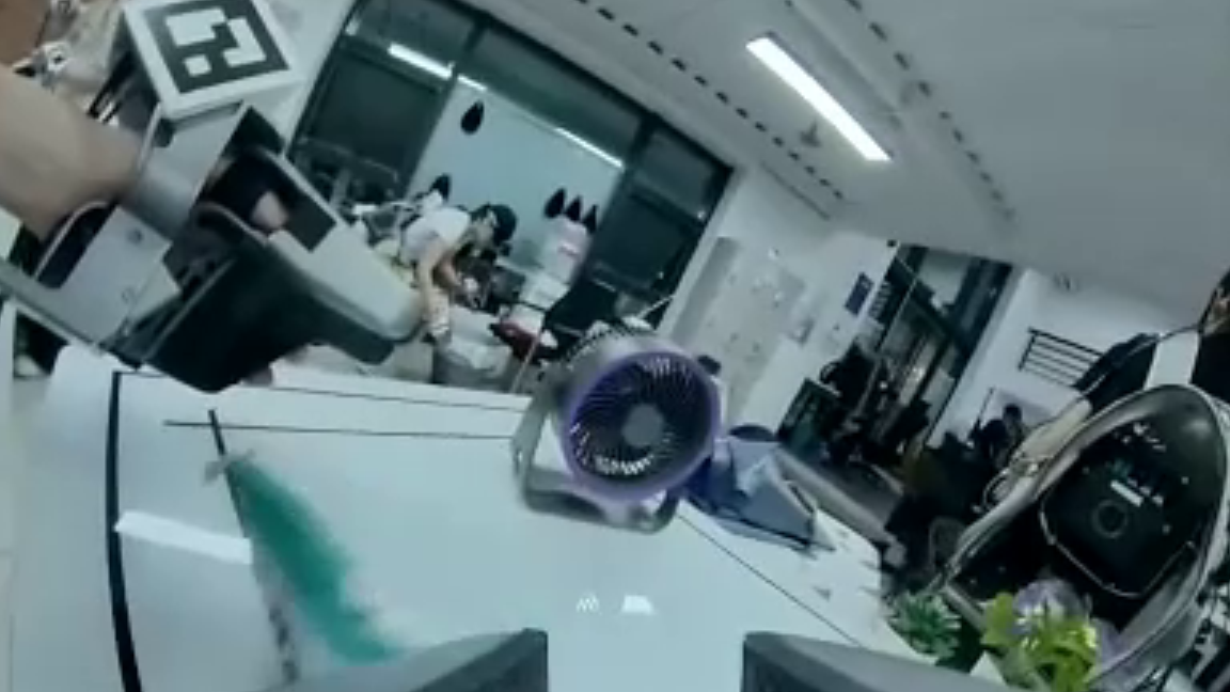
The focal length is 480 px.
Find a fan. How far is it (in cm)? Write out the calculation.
Location: (629, 405)
Opposite edges: (536, 391), (694, 470)
Apparent span = √((694 - 536)² + (470 - 391)²) = 177 px
Physical span ≈ 16.3 cm
Distance from the camera = focal length · physical span / apparent span = 480 · 16.3 / 177 = 44.2 cm
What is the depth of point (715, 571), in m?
0.459
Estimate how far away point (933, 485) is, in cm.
286.6
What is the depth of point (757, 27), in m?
2.531
